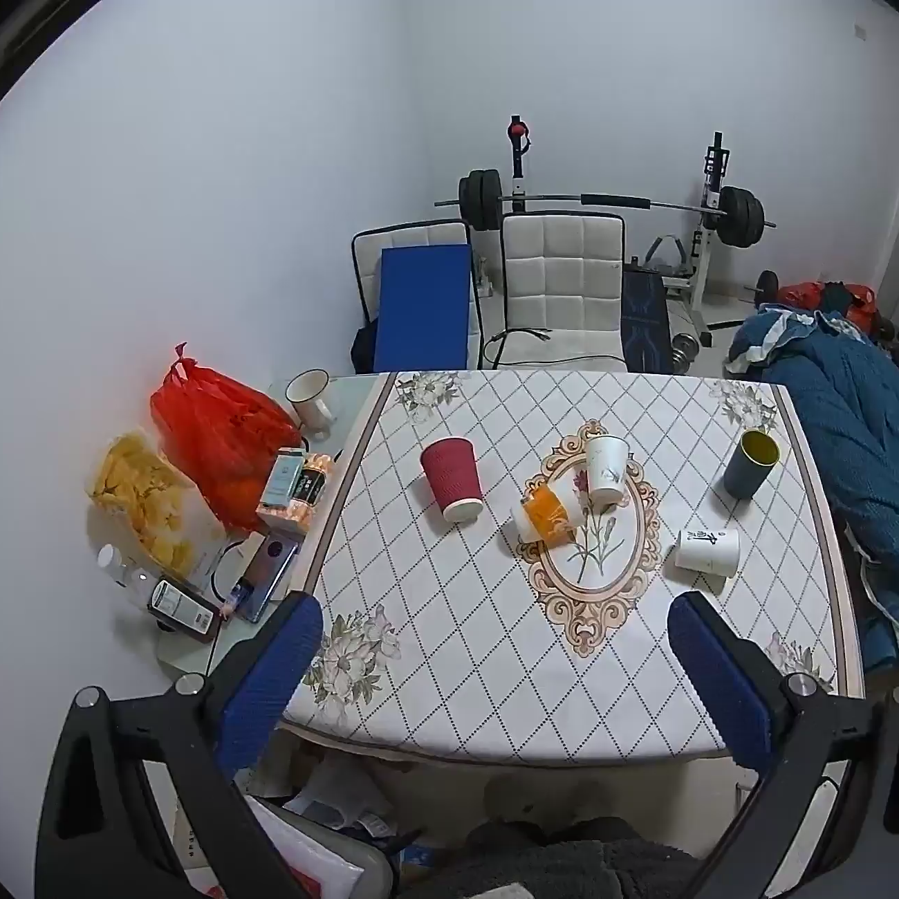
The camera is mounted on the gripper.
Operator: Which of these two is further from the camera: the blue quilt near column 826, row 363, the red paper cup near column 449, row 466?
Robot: blue quilt
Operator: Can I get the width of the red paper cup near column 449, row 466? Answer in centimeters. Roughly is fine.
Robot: 7
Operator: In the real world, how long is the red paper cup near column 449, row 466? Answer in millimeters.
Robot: 128
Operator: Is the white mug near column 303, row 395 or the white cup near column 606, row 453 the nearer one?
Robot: white cup
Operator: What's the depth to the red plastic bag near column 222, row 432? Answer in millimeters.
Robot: 602
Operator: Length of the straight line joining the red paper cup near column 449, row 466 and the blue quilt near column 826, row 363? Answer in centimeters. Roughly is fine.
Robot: 163
